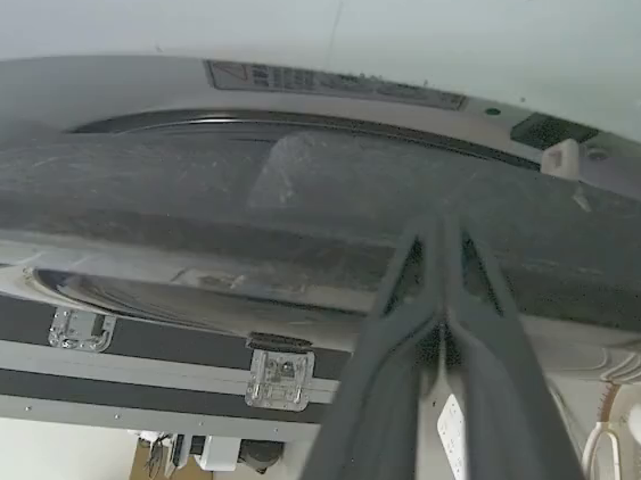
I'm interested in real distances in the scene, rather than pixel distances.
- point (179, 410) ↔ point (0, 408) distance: 29.6 cm.
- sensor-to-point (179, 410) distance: 116.4 cm.
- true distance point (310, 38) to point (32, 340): 115.1 cm.
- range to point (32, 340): 112.2 cm.
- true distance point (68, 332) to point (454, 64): 115.9 cm.
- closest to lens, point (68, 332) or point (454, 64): Point (454, 64).
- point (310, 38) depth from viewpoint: 11.1 cm.
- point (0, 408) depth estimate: 111.3 cm.
